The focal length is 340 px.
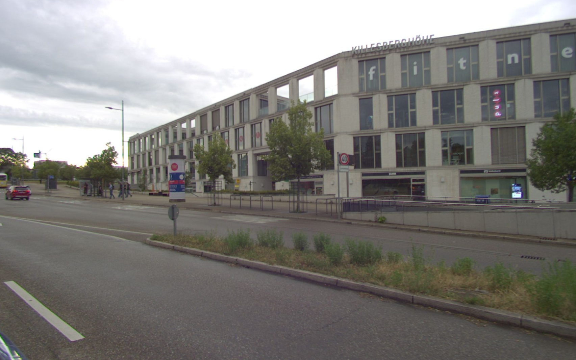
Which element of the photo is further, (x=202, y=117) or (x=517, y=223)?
(x=202, y=117)

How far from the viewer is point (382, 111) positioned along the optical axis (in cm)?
3517

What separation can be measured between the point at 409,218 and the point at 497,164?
22789 mm

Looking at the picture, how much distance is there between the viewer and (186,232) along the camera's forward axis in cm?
1134

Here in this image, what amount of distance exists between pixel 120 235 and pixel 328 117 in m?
30.4

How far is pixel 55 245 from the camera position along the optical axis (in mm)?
7952

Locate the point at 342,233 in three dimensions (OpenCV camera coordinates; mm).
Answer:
(1955, 1892, 12346)

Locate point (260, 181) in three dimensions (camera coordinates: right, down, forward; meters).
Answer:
(-4.06, 0.17, 49.07)

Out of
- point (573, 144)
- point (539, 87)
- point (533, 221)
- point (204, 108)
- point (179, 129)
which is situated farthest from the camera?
point (179, 129)

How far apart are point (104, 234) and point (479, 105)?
3386 cm

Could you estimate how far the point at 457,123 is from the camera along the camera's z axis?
1305 inches

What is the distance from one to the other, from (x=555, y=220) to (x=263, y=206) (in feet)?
57.6

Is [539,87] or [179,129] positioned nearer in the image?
[539,87]

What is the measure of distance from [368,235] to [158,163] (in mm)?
71162

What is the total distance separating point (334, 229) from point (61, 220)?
1266 centimetres

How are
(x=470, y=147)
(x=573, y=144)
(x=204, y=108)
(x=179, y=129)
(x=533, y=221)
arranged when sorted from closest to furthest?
(x=533, y=221), (x=573, y=144), (x=470, y=147), (x=204, y=108), (x=179, y=129)

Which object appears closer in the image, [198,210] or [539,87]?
[198,210]

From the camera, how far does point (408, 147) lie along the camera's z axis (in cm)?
3479

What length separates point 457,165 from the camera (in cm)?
3310

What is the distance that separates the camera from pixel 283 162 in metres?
19.2

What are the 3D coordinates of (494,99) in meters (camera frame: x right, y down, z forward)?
(19.52, -7.42, 32.86)

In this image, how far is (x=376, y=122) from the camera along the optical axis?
35344 mm

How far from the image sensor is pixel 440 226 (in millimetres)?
13743
